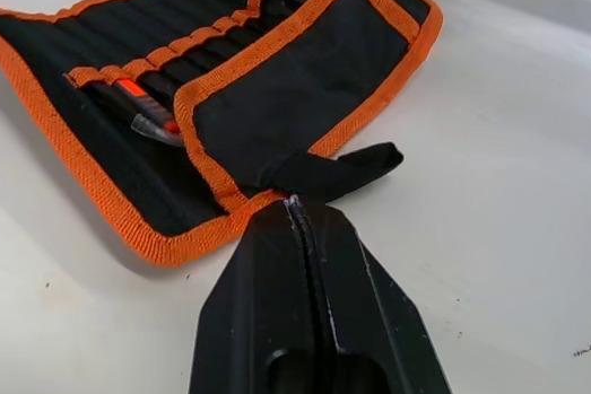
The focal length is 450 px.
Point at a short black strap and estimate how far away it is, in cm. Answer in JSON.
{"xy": [312, 175], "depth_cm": 17.4}
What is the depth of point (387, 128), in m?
0.208
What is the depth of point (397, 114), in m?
0.215
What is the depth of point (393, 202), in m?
0.179
